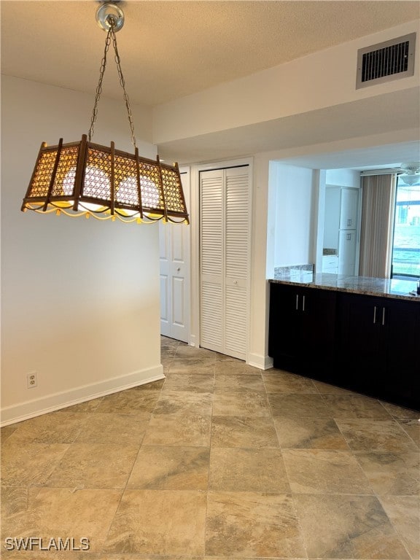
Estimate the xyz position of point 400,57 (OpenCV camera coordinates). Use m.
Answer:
(1.00, -1.16, 2.08)

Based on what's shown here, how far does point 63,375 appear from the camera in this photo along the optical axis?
3299 mm

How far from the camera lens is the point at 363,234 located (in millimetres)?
6551

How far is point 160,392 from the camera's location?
142 inches

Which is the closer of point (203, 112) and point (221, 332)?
point (203, 112)

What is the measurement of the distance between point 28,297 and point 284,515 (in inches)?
90.3

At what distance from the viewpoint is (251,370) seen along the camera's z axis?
417cm

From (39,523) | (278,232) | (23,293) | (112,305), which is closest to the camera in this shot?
(39,523)

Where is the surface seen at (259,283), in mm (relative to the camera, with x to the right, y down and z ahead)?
(517, 34, 4172)

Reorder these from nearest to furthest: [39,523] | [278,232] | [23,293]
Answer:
1. [39,523]
2. [23,293]
3. [278,232]

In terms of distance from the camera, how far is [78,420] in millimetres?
3076

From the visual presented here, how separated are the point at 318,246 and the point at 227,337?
1.50 metres

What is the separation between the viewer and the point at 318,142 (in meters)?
3.45

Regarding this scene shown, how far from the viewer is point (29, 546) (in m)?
1.85

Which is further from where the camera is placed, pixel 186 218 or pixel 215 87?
pixel 215 87

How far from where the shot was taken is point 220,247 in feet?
14.8

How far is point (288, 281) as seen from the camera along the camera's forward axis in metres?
3.98

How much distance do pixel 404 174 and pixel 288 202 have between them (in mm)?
1948

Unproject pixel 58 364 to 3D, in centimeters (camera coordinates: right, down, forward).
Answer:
(-124, 69, 326)

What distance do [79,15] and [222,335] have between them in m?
3.38

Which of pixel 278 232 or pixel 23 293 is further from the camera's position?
pixel 278 232

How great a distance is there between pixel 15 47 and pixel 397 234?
19.0ft

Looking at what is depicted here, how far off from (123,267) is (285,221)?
1.80 meters
